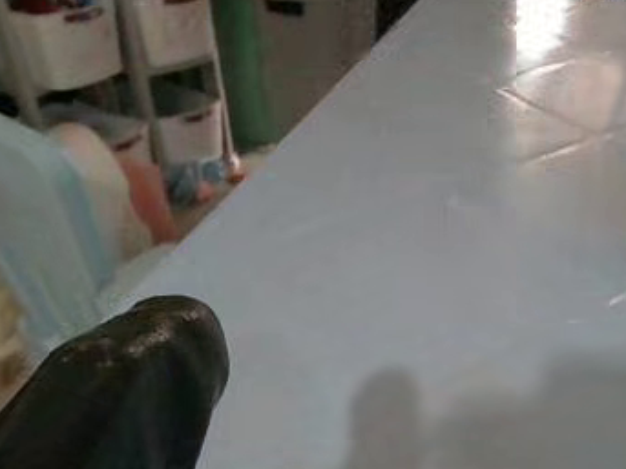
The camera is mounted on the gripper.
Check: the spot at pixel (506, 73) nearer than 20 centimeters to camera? no
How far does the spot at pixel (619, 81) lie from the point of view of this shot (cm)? about 48.7 centimeters
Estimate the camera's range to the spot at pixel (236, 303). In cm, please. about 27.9 centimeters
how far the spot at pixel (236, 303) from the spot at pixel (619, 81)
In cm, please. about 33.9 centimeters
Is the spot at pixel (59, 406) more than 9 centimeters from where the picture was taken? no
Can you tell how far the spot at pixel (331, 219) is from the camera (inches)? about 13.2 inches
